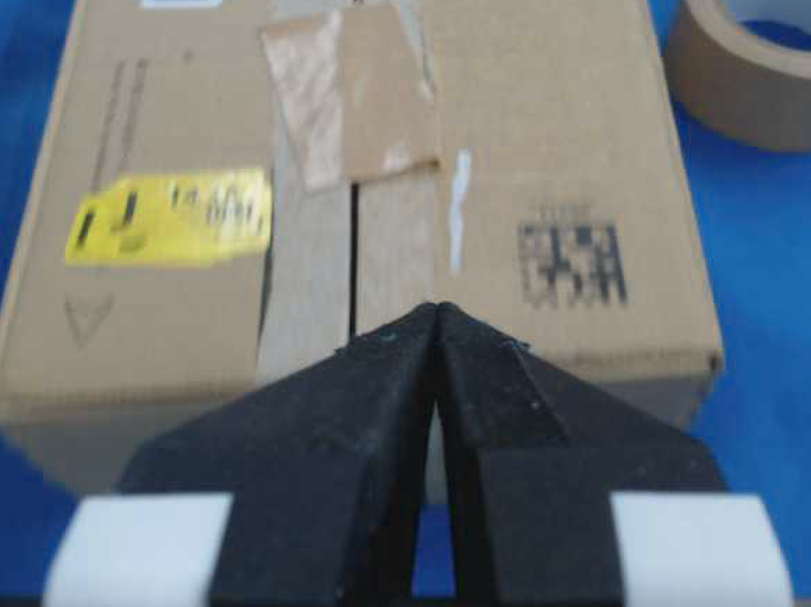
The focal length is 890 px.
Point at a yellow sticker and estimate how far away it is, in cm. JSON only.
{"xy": [196, 219], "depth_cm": 25.6}
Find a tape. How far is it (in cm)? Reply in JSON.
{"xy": [778, 99], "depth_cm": 36.7}
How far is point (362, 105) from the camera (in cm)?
28.1
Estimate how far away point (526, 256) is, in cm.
25.2
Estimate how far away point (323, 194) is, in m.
0.261
